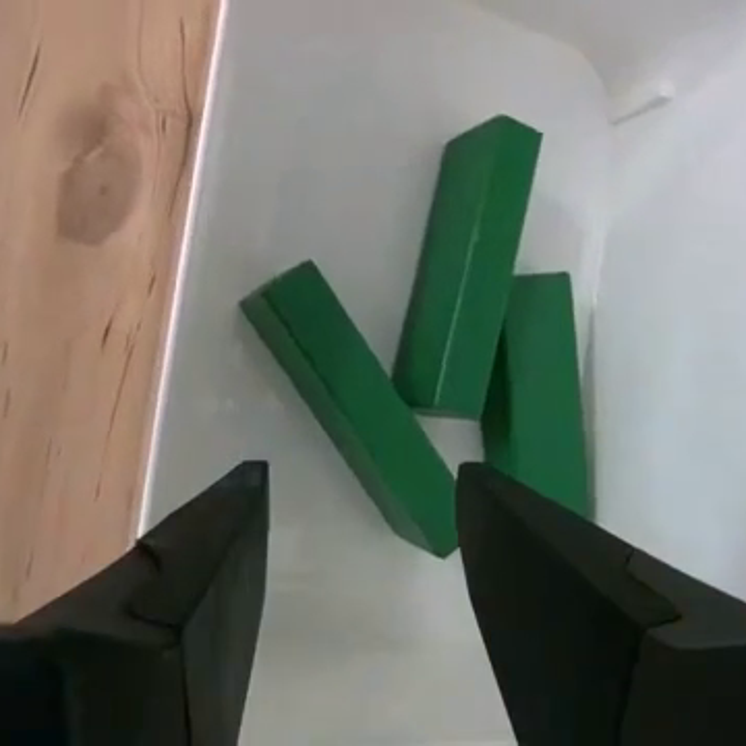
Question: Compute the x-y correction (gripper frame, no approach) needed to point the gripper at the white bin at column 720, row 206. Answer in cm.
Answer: right: 9.3 cm and up: 3.9 cm

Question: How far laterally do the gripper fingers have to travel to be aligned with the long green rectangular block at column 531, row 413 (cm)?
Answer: right: 4.7 cm

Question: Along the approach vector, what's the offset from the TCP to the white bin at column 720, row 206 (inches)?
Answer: 3.1 in

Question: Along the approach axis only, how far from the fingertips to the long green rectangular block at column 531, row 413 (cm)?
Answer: 6.6 cm

